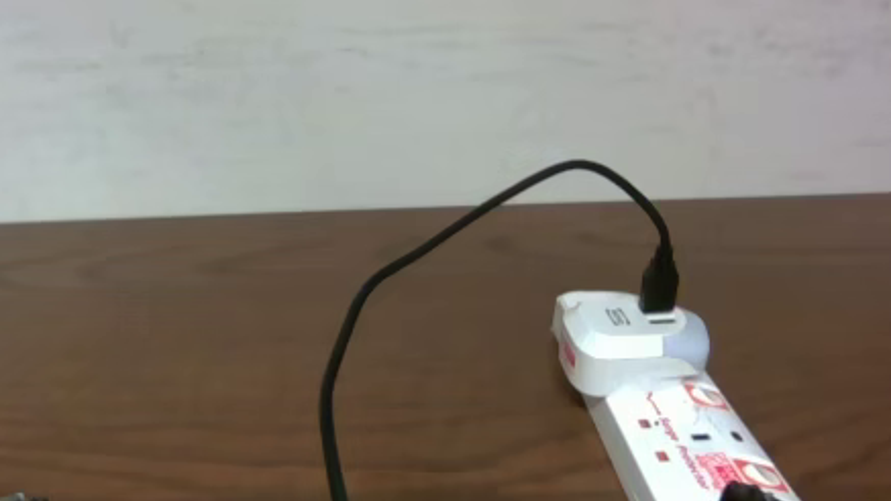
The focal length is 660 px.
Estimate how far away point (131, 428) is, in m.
0.369
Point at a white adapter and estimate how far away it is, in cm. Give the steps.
Pixel: (682, 447)
Opposite edges: (612, 460), (727, 403)
Apparent size = sqrt((727 - 612)**2 + (460 - 403)**2) = 128 px
Actual size ~ 6.3 cm
Distance from the camera = focal length * actual size / apparent size = 660 * 6.3 / 128 = 32.5 cm
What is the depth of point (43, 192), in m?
0.612
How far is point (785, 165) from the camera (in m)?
0.585
